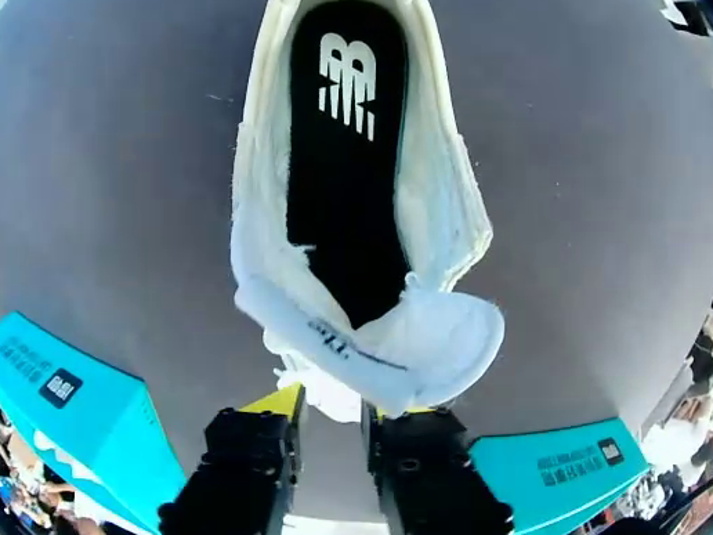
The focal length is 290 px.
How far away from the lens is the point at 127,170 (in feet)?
0.577

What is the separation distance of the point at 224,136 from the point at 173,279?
12.7cm

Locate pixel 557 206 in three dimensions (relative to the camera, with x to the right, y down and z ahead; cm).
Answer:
(16.3, -4.9, 19.2)

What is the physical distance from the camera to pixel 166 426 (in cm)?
29.4

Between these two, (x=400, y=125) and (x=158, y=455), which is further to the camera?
(x=158, y=455)

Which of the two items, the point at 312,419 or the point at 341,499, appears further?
the point at 341,499

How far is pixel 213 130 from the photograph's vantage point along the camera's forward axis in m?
0.170

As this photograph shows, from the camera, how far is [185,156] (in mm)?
176

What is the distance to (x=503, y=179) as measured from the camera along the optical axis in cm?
18.6

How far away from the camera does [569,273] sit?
0.213 meters

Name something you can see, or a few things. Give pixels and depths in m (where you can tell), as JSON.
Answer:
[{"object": "black insole", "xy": [346, 155], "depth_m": 0.146}, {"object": "white tongue", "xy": [372, 340]}]

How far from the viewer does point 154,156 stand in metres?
0.174

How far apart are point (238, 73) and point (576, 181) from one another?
27.0cm

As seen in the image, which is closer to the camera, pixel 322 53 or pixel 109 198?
pixel 322 53

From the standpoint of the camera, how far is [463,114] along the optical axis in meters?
0.169

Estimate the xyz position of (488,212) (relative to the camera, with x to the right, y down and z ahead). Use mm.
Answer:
(96, -40, 195)

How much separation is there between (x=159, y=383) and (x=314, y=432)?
0.187m

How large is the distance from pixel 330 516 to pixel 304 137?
0.580 m
